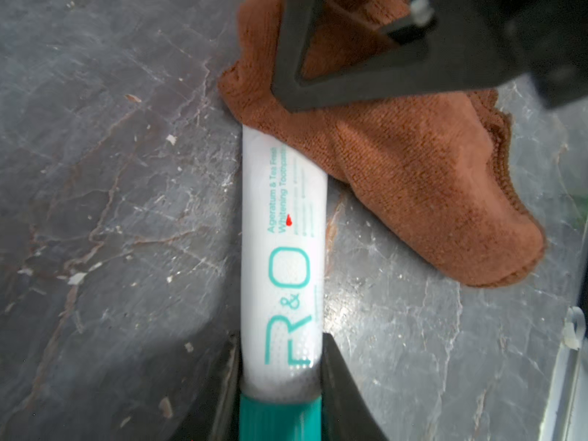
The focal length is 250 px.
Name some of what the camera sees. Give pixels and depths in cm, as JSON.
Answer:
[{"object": "teal-capped toothpaste tube", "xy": [281, 248], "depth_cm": 8.9}, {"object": "brown cloth", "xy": [399, 172], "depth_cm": 11.3}]

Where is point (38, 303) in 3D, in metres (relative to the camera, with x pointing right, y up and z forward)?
(-0.090, -0.027, 0.080)

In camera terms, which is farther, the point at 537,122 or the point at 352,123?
the point at 537,122

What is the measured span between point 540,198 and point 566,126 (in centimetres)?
10.2

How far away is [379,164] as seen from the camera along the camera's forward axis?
113 millimetres

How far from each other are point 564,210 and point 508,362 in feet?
0.443

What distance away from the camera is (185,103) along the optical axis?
11.7cm

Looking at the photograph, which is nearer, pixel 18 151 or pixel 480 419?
pixel 18 151

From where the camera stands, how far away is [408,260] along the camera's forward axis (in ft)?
0.466

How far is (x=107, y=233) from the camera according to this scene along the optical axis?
3.64 inches

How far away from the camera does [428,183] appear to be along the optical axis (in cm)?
11.4

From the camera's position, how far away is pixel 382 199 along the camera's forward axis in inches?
4.74

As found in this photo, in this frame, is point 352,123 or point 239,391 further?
point 352,123

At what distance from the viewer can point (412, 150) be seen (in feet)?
0.353

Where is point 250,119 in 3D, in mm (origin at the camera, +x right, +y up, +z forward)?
(-21, 44, 112)

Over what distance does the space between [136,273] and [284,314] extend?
2.38 inches

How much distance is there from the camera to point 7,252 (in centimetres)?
8.0

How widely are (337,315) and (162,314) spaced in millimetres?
76
